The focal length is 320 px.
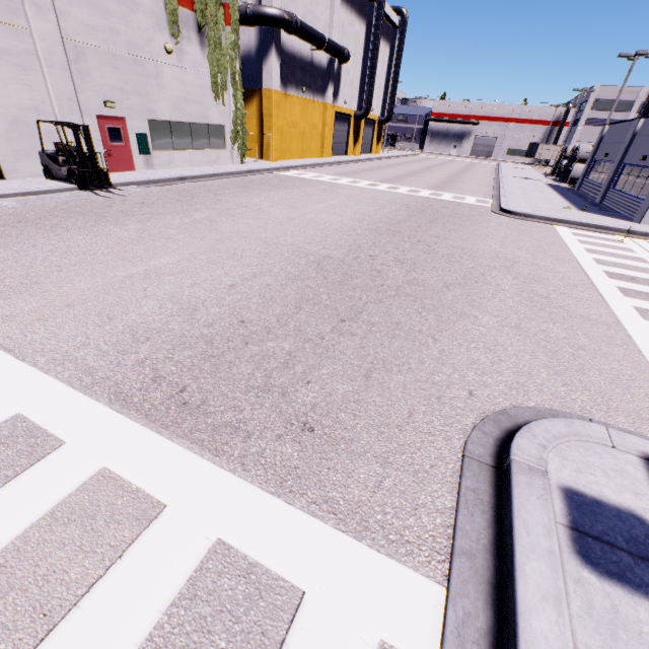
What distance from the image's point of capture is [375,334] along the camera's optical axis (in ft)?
18.6

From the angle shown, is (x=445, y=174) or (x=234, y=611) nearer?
(x=234, y=611)

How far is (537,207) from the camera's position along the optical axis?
59.0ft

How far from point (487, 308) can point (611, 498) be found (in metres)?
4.44

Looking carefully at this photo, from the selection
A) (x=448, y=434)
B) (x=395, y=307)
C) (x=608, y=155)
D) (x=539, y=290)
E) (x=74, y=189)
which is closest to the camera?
(x=448, y=434)

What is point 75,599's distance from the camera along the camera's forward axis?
230cm

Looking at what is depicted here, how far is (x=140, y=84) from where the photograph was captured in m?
16.0

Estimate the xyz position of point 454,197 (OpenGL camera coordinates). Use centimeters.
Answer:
(821, 802, -2044)

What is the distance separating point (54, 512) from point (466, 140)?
320 feet

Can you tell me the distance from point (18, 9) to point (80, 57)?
211 cm

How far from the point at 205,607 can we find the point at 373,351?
3.70 m

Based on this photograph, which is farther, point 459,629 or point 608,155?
point 608,155

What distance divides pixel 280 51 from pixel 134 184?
17.7 meters

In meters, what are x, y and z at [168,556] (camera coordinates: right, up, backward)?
(-1.23, -1.84, -2.57)

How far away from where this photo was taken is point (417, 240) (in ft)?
36.3

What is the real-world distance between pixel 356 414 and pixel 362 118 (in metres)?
44.5

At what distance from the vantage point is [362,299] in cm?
681

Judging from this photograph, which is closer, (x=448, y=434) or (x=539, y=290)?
(x=448, y=434)

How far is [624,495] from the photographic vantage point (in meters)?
3.07

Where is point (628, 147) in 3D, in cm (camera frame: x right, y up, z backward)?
(1938, 1129, -2070)

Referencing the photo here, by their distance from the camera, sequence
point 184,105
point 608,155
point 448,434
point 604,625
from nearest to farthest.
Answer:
point 604,625 → point 448,434 → point 184,105 → point 608,155

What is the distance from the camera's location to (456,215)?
15.4m

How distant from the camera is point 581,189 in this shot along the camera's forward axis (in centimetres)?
2819
